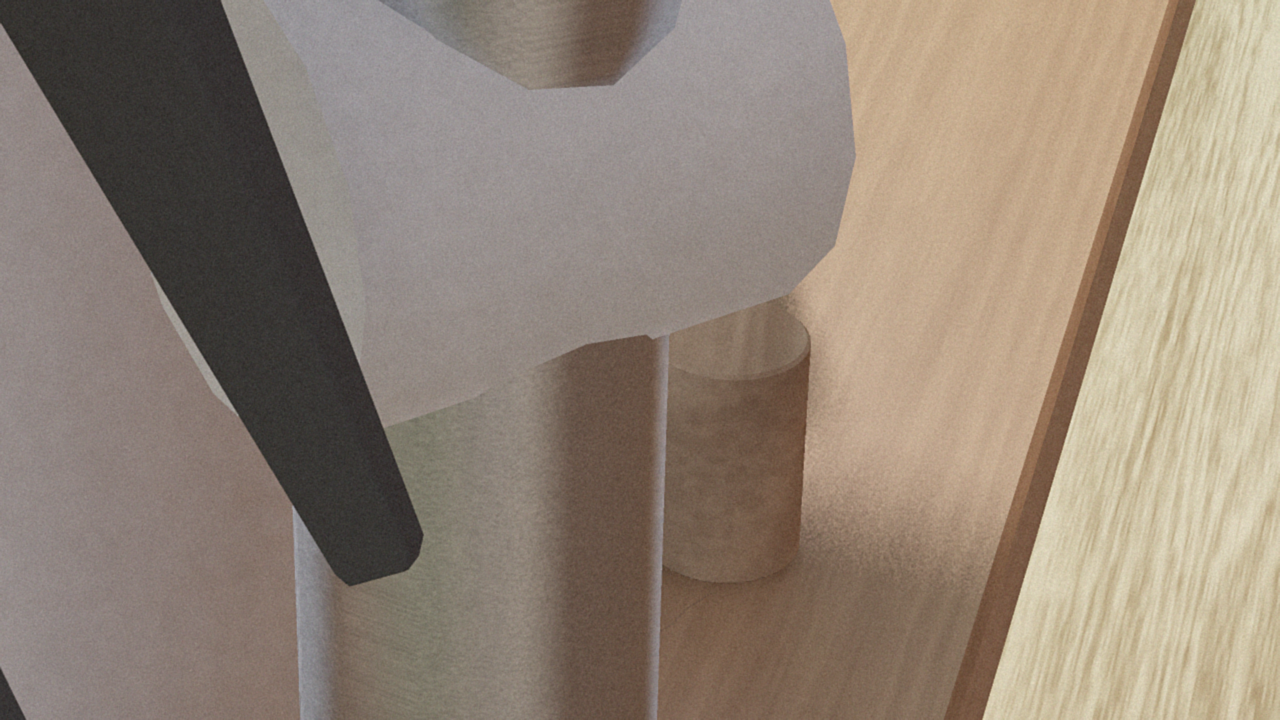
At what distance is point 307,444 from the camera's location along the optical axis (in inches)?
12.71

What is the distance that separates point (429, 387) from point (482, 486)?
2.2cm

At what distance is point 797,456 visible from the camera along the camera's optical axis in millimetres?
604

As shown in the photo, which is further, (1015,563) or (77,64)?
(1015,563)

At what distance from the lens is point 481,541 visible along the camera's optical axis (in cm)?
38.8

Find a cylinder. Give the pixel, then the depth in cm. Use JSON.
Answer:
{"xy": [735, 445], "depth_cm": 59.4}

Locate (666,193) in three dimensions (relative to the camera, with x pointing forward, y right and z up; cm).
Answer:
(36.7, 0.3, 1.8)

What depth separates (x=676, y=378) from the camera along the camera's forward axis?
592 millimetres

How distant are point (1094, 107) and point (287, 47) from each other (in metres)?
0.45

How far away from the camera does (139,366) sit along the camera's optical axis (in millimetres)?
477

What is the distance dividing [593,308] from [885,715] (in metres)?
0.22

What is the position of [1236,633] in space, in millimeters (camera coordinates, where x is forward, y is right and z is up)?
(2204, 385, -176)

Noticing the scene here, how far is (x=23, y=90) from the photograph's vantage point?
432 mm

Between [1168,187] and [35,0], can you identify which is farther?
[1168,187]

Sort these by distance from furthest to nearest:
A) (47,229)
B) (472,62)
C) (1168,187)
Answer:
1. (1168,187)
2. (47,229)
3. (472,62)

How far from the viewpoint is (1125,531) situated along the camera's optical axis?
2.30m

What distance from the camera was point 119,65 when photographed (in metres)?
0.31

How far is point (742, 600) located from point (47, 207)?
0.649ft
